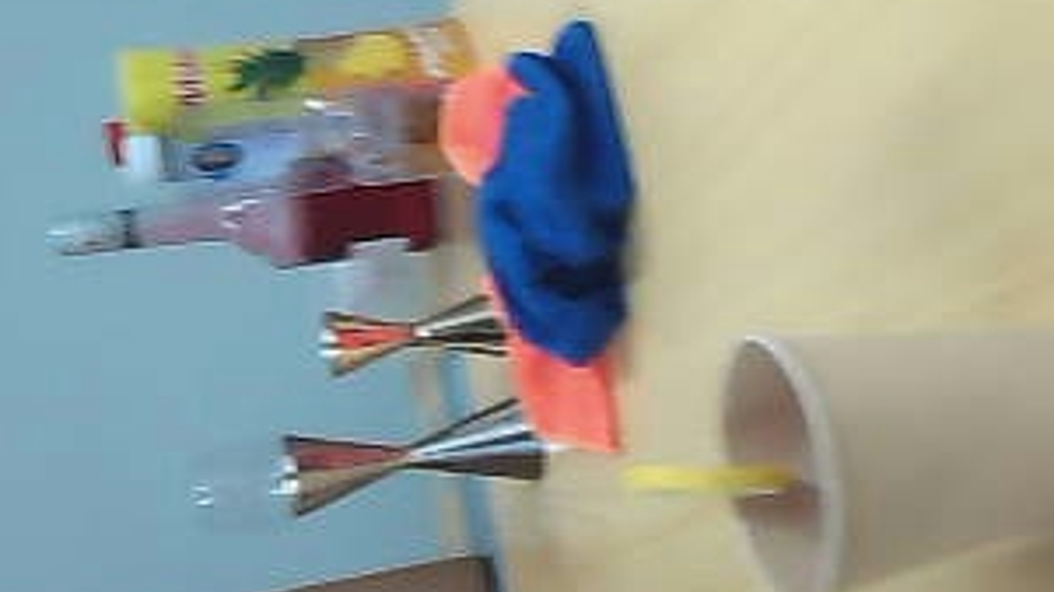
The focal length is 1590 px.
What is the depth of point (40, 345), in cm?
199.9
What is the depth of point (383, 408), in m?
1.95
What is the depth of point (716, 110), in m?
0.69
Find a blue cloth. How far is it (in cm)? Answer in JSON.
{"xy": [562, 187], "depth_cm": 78.9}
